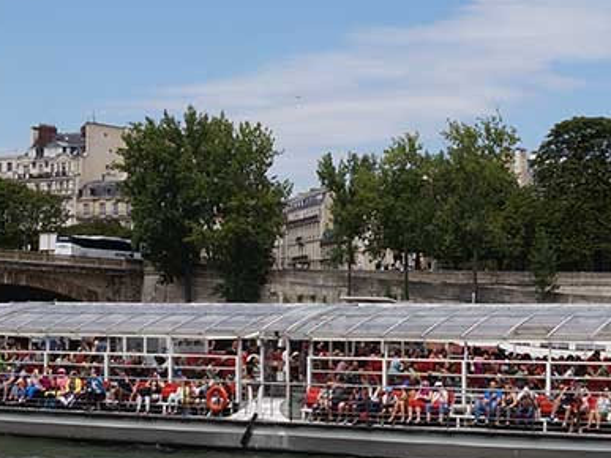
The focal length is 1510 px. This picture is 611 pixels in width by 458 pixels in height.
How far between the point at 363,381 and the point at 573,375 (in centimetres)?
533

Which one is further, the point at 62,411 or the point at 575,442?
the point at 62,411

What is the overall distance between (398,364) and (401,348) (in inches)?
27.1

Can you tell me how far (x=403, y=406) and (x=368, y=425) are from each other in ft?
2.87

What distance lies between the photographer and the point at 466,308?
3448cm

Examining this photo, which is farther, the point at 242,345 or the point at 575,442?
the point at 242,345

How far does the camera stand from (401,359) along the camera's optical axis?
33428 millimetres

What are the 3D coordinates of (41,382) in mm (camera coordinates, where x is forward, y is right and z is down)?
(38391, -6617, 3883)

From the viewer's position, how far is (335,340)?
35196 millimetres

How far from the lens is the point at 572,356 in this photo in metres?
36.1

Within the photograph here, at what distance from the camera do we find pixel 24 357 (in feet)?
135

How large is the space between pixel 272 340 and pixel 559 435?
8.92 m

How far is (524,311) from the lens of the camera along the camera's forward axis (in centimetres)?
3352

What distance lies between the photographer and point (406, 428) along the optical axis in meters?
32.4

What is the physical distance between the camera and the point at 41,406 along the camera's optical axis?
37.8m

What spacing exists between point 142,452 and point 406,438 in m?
6.91

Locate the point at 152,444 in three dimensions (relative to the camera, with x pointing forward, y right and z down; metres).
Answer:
(36.02, -3.63, 5.13)

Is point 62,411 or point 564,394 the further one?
point 62,411

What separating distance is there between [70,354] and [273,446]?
7615mm

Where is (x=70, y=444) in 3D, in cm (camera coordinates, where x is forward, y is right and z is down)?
(3691, -569, 524)

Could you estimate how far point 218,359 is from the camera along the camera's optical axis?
37.5 m
